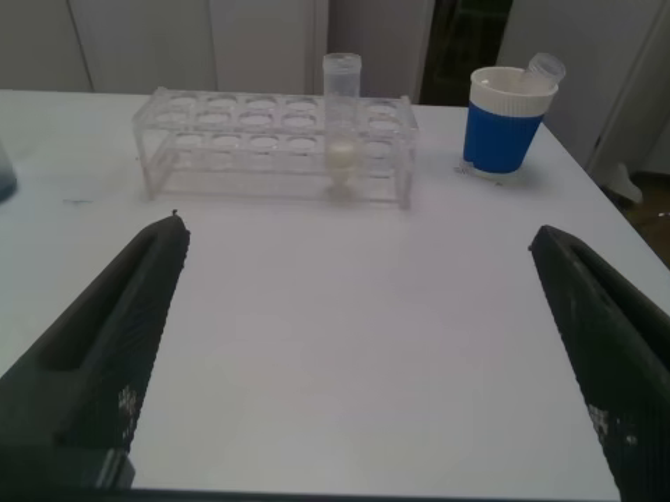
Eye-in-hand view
Between the white tube @ x=342, y=126 and the rack @ x=270, y=140, what's the distance? No need to be exact.
Around 63 mm.
what is distance of the white tube @ x=342, y=126 to the camera
No need to be exact.
Around 381 mm.
Which one's nearer, the spot at x=242, y=412 or the rack @ x=270, y=140?
The spot at x=242, y=412.
Which is nearest the camera out of the spot at x=203, y=145 and the spot at x=568, y=389?
The spot at x=568, y=389.
Which sits further from the lens, the spot at x=113, y=110 or the spot at x=499, y=400?
The spot at x=113, y=110.
